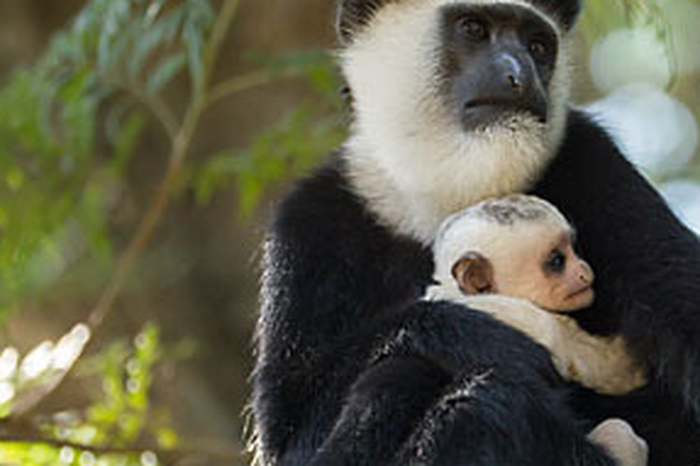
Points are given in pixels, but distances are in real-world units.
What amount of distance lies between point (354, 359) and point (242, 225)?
585 cm

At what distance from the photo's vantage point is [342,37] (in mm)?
7110

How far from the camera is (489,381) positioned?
5168mm

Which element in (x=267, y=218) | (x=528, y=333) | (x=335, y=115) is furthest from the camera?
(x=335, y=115)

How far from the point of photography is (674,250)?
570cm

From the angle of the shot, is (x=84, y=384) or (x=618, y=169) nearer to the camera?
(x=618, y=169)

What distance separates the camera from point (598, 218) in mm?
6059

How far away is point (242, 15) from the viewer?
11773 mm

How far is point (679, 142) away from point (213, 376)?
536 inches

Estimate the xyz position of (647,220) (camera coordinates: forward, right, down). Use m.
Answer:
(5.87, 0.52, -0.02)

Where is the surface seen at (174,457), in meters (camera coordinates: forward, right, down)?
(8.22, -0.43, 0.55)

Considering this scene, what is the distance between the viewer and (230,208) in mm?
11851

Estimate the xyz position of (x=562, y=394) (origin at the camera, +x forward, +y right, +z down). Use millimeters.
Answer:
(5437, 346, 262)

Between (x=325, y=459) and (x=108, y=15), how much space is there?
8.55 ft

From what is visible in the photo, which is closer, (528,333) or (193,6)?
(528,333)

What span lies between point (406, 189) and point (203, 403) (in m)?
3.71

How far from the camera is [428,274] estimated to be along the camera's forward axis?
21.4 feet

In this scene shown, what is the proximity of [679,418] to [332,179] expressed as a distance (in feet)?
3.79

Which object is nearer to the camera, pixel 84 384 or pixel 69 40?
pixel 69 40

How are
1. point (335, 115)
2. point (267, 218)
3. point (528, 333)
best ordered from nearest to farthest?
point (528, 333)
point (267, 218)
point (335, 115)

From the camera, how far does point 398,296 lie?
257 inches

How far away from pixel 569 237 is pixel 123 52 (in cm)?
308

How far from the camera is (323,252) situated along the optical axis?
6.44 meters
